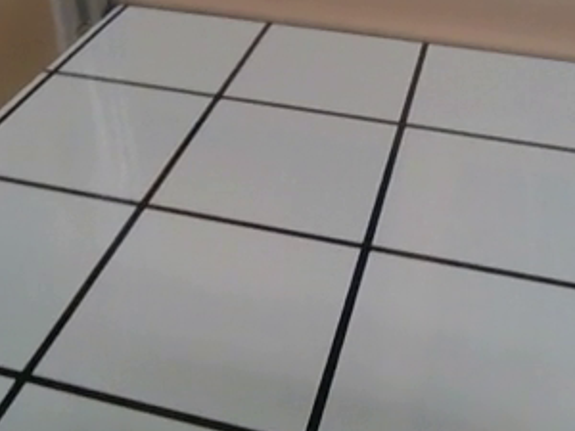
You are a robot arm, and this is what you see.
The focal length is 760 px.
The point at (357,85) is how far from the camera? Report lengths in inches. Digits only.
16.7
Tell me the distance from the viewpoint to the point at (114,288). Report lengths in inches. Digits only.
11.5
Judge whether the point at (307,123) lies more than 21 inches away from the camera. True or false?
false
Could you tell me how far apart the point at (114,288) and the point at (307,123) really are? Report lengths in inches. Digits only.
5.7
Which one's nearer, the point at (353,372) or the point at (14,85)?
point at (353,372)
